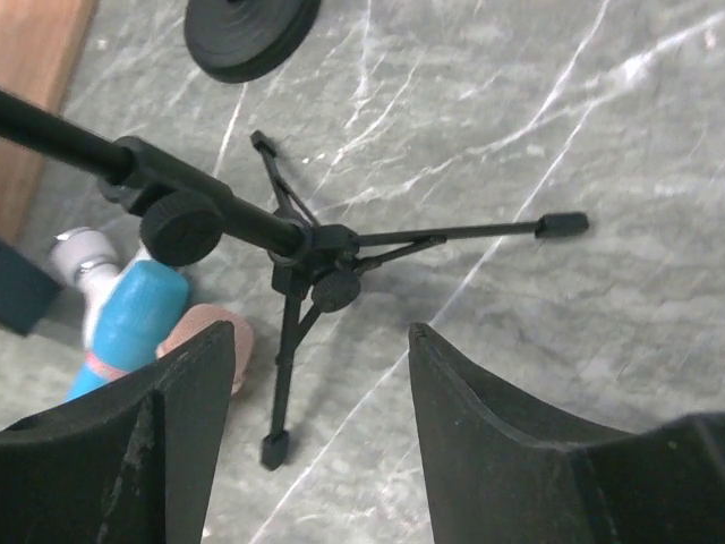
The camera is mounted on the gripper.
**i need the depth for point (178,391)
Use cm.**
Roughly 9.6 cm

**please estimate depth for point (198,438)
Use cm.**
Roughly 11.0 cm

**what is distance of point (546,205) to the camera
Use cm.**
Roughly 23.8 cm

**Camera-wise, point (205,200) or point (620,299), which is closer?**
Point (205,200)

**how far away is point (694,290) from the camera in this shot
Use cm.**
Roughly 20.7 cm

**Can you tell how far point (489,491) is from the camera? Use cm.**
Roughly 6.9 cm

